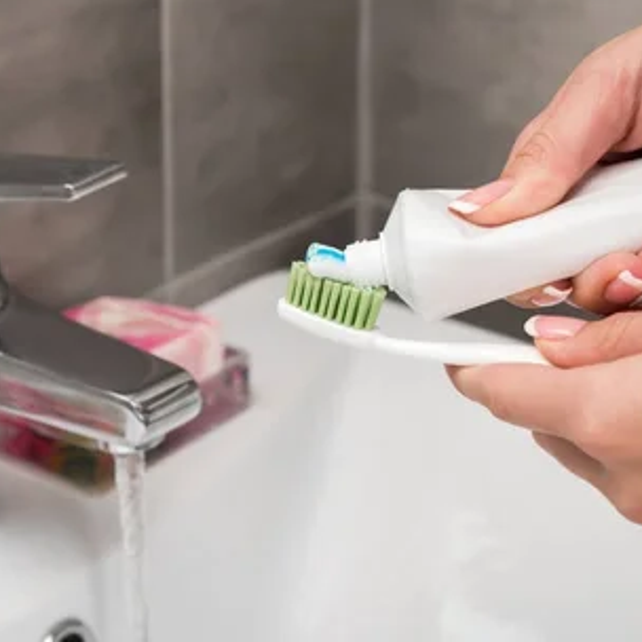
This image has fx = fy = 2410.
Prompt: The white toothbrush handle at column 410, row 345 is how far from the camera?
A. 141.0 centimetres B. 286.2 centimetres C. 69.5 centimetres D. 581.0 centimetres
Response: C

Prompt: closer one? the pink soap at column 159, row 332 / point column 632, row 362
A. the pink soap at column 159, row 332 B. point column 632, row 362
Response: B

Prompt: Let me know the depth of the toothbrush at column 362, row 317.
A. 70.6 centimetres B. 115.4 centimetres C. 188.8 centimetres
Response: A

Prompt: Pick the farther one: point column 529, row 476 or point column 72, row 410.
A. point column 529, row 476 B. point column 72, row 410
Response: A

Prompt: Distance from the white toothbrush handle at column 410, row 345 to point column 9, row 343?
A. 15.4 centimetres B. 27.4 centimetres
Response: A

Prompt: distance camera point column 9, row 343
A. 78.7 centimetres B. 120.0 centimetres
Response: A

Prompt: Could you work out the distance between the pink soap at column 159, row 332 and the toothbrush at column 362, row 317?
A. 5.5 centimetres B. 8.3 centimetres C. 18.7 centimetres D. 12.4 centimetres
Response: C

